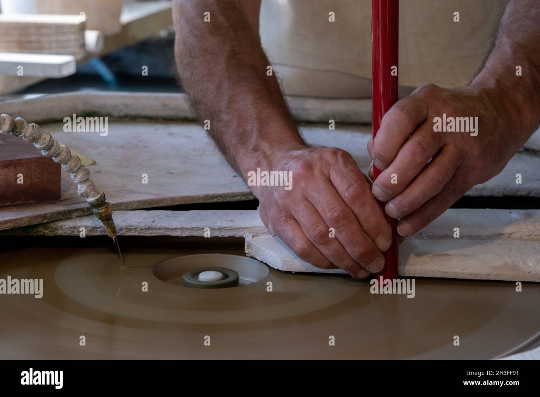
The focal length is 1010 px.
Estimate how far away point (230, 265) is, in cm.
102.2
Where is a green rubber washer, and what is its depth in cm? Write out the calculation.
Pixel: (219, 283)
Edges: (182, 278), (239, 278)
Apparent span = 239 - 182 = 57 px
Physical span: about 5.5 cm
Depth = focal length * physical span / apparent span = 1010 * 5.5 / 57 = 97.5 cm
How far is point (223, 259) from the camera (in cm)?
102.1
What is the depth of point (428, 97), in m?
0.90
